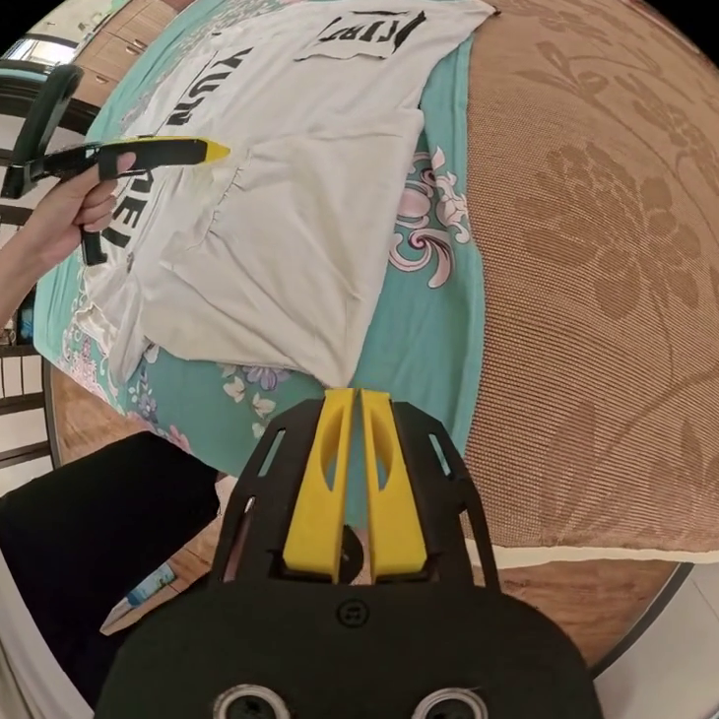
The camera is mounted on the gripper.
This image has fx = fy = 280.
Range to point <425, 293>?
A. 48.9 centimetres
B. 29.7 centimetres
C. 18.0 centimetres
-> C.
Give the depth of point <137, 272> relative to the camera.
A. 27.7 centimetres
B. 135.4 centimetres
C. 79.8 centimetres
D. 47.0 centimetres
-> A.
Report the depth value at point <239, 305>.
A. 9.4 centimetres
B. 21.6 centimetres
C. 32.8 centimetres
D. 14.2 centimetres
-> B.
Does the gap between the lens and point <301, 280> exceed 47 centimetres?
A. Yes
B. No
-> B.
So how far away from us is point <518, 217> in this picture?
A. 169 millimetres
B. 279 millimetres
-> A.
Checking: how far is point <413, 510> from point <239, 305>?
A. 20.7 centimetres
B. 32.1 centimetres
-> A.
